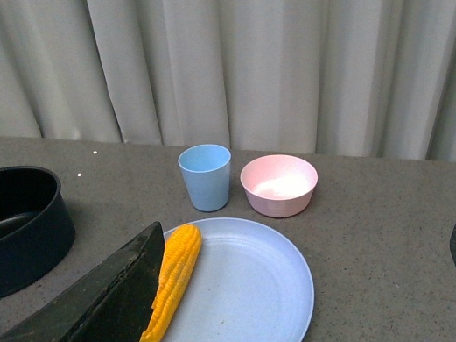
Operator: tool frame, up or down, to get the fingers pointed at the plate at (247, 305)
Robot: down
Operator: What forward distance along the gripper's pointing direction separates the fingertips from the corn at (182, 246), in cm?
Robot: about 23 cm
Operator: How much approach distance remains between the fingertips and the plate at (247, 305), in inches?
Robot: about 7 in
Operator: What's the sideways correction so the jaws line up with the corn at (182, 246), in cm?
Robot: left 11 cm
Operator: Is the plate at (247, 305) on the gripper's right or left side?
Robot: left
